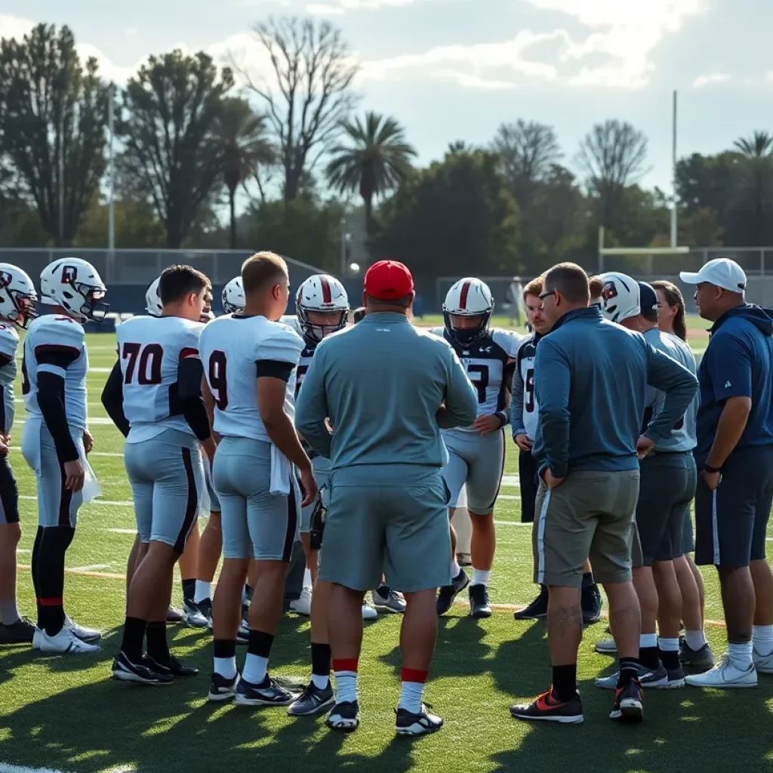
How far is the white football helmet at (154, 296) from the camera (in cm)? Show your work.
Edges: (155, 279), (156, 316)
Physical span ~ 22.1 cm
Apparent span = sqrt((156 - 155)**2 + (316 - 279)**2) = 37 px
Focal length ~ 2420 px
Depth = focal length * physical span / apparent span = 2420 * 22.1 / 37 = 1445.5 cm
